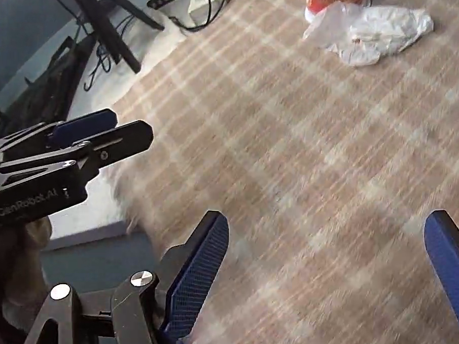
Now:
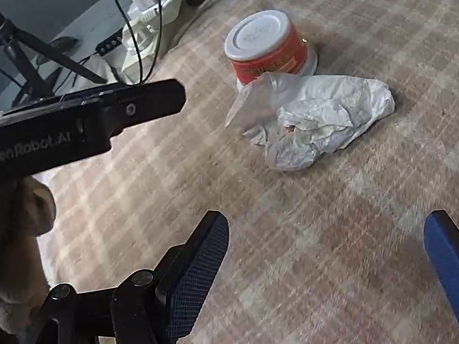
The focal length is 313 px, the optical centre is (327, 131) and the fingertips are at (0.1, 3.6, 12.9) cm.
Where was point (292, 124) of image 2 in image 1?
[358, 37]
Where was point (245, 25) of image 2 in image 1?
out of view
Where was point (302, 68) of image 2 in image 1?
[362, 2]
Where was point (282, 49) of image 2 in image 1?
out of view
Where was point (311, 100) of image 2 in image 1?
[372, 21]
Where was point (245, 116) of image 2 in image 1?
[319, 33]
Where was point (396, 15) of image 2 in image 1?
out of view
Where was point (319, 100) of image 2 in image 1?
[378, 21]
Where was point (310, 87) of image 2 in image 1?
[370, 13]
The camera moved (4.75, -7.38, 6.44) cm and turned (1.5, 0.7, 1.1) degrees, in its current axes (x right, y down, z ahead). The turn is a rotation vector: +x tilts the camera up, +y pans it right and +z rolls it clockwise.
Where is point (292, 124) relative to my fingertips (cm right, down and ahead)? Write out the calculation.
In image 1: (358, 37)
Lens distortion: small
Corrected for the turn = (358, 37) rotated by (-1.5, -0.7, -1.1) degrees = (352, 45)
Parallax in y = 45 - 124 = -79 px
Pixels from centre = 45 - 131 = -86 px
Depth = (focal length * move down - pixels from centre * move ahead) / parallax = (313 * (-7.38) - (-86) * 6.44) / (-79) = (-2309.94 - (-553.84)) / (-79) = -1756.1 / (-79) = 22.2 cm
Right of the camera = (x - centre x) * depth / focal length = (292 - 327) * 22.2 / 313 = -2.5 cm
Down from the camera = (y - centre y) * depth / focal length = (124 - 131) * 22.2 / 313 = -0.5 cm
From the fingertips = (right, down, depth) - fingertips = (-2.5, -0.5, 22.2) - (0.1, 3.6, 12.9) = (-2.6, -4.1, 9.3) cm
Is that point where the fingertips would close? no
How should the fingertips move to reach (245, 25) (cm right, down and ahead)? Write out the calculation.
In image 1: out of view, so can't triangulate
Depth: about 23.1 cm
Right of the camera: about -6.5 cm
Down from the camera: about -8.4 cm
From the fingertips = (right, down, depth) - fingertips = (-6.5, -8.4, 23.1) - (0.1, 3.6, 12.9) = (-6.6, -12.0, 10.2) cm
Is that point where the fingertips would close? no
